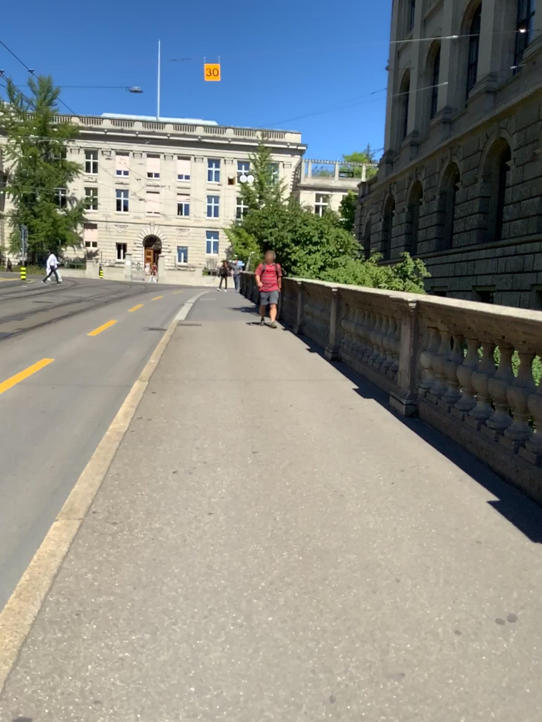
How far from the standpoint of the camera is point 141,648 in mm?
2129

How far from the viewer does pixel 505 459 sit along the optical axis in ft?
12.5

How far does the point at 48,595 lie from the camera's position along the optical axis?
246 cm

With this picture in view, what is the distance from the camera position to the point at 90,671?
6.59 ft

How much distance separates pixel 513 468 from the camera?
145 inches

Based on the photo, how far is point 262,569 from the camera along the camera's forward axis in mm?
2699

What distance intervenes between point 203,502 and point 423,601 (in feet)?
4.52

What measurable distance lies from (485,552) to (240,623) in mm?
1259

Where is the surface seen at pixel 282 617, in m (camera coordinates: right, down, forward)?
(0.04, 1.01, 2.34)

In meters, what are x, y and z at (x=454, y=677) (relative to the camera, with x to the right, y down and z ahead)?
(0.61, 1.07, 2.01)

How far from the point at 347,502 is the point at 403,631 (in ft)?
3.95

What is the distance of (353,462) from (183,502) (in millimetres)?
1261

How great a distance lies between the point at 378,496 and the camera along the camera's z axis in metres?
3.51

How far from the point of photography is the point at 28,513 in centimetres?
337

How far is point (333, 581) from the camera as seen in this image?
261 centimetres

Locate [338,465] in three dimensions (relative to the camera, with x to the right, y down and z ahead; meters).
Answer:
(0.45, 0.71, 4.01)
